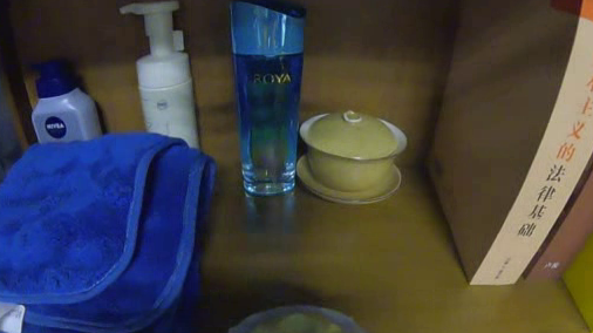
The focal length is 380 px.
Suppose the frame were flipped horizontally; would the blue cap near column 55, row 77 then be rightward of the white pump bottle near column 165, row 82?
yes

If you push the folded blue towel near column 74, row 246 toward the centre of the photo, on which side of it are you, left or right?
left

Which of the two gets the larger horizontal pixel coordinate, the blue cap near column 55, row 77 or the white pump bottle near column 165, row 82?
the white pump bottle

